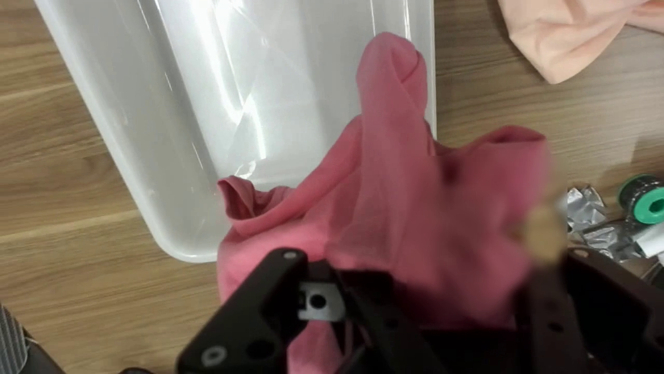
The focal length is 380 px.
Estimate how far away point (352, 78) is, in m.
0.40
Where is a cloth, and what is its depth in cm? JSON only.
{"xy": [384, 213], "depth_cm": 12.6}
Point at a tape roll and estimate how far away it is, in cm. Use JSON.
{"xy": [641, 190], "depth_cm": 43.6}
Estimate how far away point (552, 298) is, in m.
0.10
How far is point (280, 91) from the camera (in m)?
0.41
